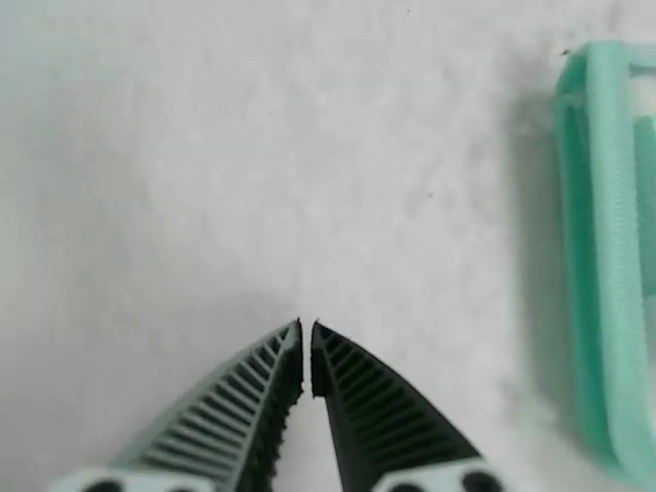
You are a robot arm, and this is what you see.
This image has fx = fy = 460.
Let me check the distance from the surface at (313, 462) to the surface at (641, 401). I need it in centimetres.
11.4 centimetres

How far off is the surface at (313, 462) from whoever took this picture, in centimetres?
17.2 centimetres

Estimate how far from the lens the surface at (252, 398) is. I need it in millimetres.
103 millimetres

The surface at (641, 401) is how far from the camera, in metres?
0.151 metres

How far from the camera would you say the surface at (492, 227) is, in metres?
0.187 metres

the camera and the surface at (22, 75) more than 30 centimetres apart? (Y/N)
N

